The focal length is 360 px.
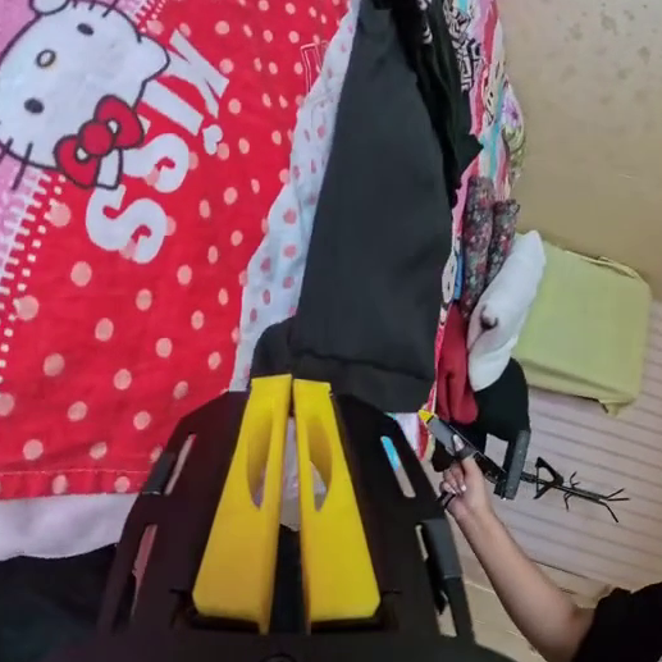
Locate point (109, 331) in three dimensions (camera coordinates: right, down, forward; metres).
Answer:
(-0.090, -0.003, 0.131)

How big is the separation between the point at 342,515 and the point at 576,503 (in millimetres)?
3087

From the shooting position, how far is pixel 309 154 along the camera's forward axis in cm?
24.5

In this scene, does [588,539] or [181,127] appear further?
[588,539]

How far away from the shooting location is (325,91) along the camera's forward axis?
0.821ft

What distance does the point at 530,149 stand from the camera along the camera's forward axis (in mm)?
1672

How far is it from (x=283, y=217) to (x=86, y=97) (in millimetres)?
135

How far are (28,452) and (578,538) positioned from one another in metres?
3.257

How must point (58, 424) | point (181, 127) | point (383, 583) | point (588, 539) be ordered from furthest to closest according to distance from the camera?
1. point (588, 539)
2. point (181, 127)
3. point (58, 424)
4. point (383, 583)

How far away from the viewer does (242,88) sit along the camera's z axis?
0.183 meters

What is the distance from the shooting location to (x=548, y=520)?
2.244 m

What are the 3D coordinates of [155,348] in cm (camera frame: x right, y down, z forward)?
(-7.9, 0.6, 15.2)

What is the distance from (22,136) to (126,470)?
0.497 feet

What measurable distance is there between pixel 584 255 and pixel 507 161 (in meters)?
1.336

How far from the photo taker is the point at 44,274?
0.105 m

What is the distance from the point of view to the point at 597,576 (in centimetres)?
200.8

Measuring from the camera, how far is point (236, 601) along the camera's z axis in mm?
53

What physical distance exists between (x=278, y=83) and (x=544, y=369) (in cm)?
256.3

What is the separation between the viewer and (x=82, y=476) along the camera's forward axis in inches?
5.01

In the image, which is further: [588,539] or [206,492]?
[588,539]

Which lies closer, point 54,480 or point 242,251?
point 54,480

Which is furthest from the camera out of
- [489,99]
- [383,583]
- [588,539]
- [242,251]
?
[588,539]

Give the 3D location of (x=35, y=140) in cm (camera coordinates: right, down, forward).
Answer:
(-10.4, -7.6, 9.6)
